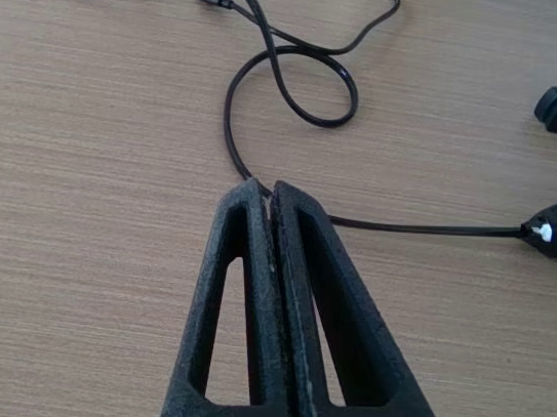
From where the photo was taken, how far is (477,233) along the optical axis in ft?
1.08

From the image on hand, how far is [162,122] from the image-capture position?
334 millimetres

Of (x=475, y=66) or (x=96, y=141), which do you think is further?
(x=475, y=66)

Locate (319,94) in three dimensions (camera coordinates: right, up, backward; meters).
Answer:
(0.021, 0.063, -0.373)

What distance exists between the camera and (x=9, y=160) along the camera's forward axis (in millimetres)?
298

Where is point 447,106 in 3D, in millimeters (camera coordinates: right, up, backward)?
(94, 58, -391)

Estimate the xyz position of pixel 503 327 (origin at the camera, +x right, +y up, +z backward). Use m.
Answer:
(0.097, -0.052, -0.301)

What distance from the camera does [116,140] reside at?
0.32 m

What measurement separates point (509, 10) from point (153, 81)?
256mm

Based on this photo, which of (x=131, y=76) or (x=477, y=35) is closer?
(x=131, y=76)

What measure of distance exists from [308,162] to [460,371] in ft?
0.40

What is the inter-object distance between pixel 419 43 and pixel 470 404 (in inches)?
9.26

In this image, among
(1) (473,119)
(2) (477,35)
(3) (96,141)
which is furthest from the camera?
(2) (477,35)

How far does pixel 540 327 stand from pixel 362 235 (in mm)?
87

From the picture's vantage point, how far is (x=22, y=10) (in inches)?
14.50

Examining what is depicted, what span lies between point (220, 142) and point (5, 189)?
0.11m

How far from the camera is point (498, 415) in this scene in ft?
0.89

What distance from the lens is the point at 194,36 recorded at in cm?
38.3

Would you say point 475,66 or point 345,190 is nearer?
point 345,190

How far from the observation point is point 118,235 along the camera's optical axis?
11.23 inches

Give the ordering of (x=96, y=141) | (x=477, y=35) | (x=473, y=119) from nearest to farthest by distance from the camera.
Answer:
(x=96, y=141) < (x=473, y=119) < (x=477, y=35)

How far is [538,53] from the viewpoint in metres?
0.44

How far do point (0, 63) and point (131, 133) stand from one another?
8.4 cm
